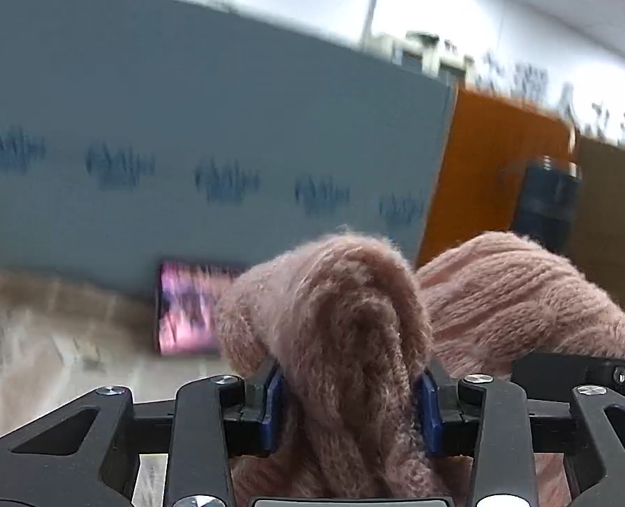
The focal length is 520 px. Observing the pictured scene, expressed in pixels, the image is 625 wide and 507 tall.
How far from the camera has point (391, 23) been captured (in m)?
3.855

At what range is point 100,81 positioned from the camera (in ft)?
1.174

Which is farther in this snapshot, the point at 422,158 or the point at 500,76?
the point at 500,76

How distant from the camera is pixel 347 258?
116 millimetres

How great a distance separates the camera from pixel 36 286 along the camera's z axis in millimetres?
370

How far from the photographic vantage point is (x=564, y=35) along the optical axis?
414.1 cm

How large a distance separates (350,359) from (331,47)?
0.372 m

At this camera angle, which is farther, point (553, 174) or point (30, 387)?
point (553, 174)

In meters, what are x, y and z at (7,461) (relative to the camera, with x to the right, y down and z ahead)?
(-0.049, 0.033, 0.068)

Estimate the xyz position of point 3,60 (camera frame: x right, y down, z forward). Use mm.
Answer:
(-236, -140, 322)

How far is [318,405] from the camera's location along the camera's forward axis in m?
0.112

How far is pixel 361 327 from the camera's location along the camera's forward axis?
11.4 centimetres

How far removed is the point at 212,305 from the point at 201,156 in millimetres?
123

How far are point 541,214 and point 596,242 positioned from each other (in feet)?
0.533

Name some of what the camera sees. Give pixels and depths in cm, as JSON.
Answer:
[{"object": "pink sweater", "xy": [351, 328], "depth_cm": 11.4}]

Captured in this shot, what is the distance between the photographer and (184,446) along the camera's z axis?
0.079m

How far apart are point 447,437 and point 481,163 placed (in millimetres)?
476

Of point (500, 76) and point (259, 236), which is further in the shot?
point (500, 76)
